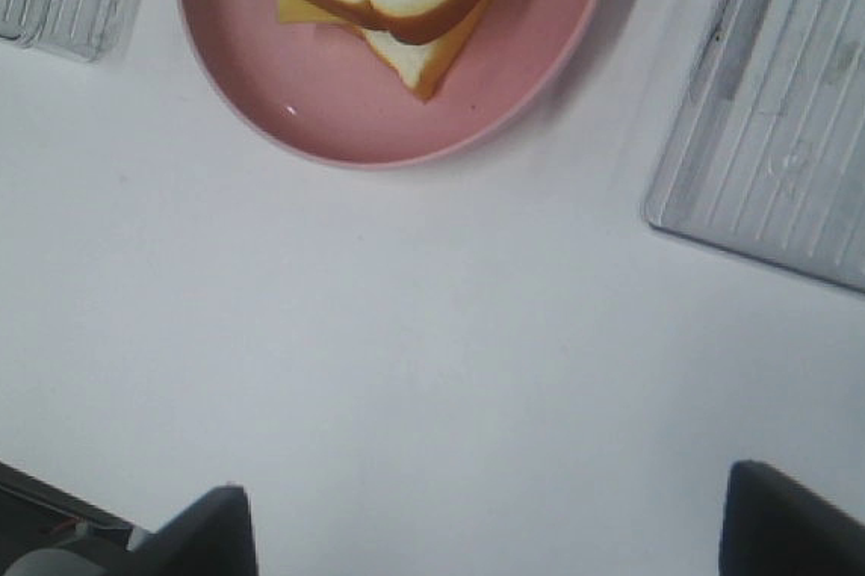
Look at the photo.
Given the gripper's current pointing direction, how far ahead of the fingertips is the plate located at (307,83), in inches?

Estimated 11.5 inches.

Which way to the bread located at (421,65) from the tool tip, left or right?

That's left.

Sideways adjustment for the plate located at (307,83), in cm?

Should be 7.5 centimeters left.

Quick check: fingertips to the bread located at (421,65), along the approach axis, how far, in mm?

Around 257 millimeters to go.

